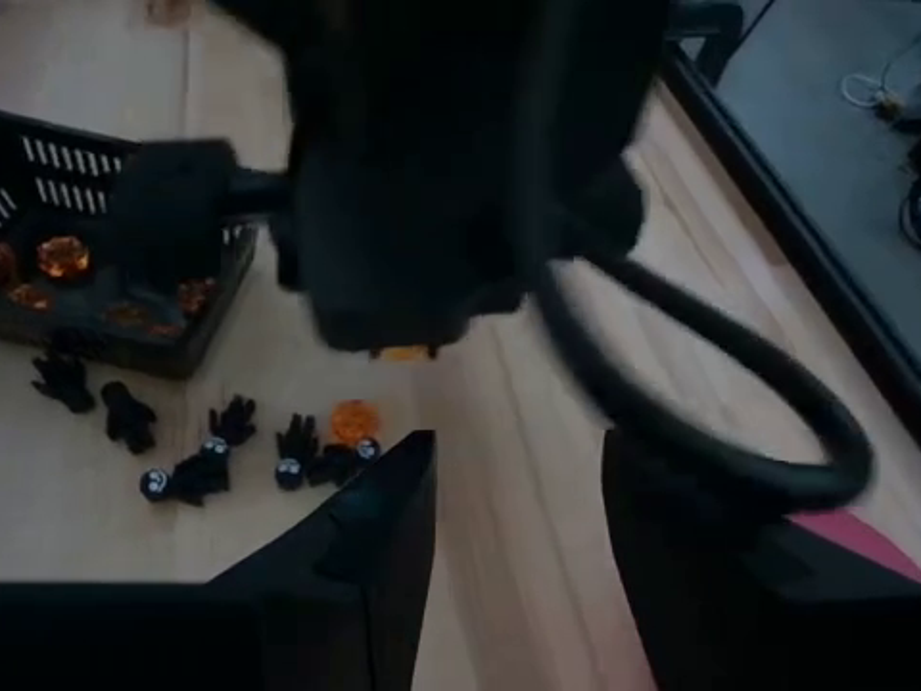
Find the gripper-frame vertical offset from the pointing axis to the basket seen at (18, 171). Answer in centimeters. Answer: 3.0 up
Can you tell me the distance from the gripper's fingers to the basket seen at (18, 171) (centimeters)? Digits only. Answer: 33.7
